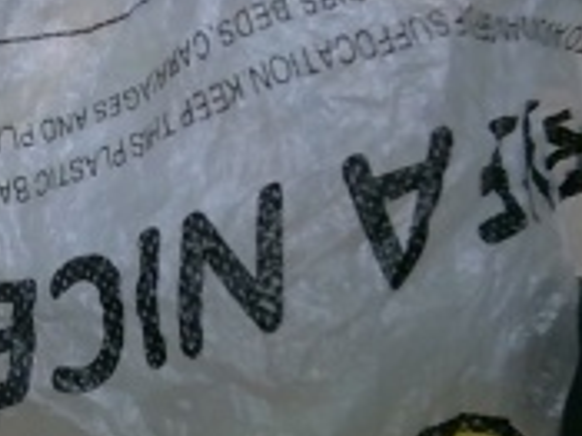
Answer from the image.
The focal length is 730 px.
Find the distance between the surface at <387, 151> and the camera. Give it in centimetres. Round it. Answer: 7 cm
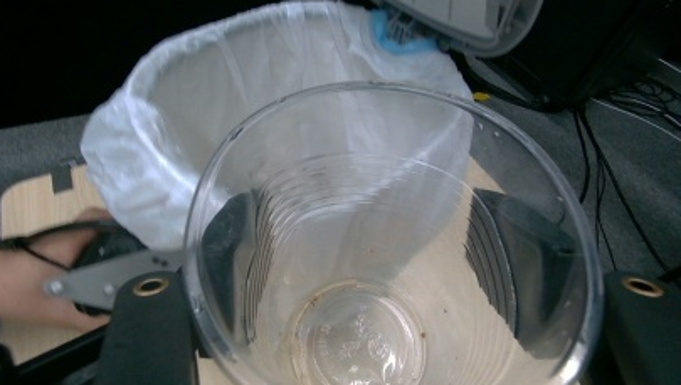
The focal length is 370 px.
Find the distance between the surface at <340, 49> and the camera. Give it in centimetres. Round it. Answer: 32 cm
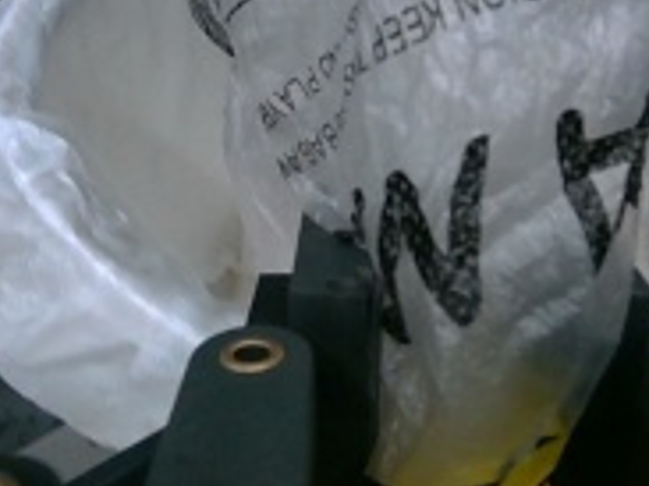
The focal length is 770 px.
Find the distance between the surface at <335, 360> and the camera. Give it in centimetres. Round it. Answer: 8 cm
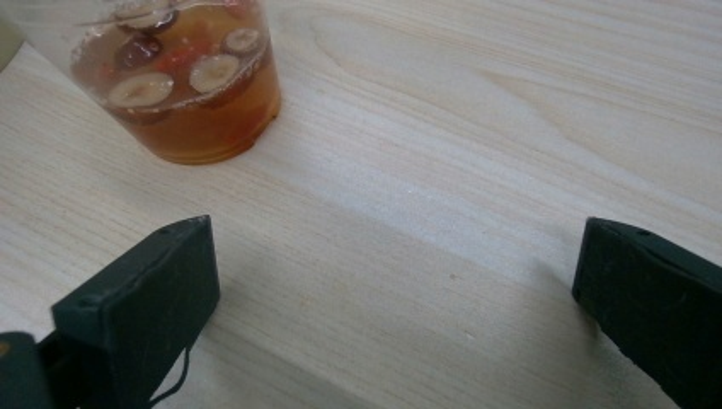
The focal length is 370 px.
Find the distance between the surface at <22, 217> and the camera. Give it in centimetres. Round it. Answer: 11 cm
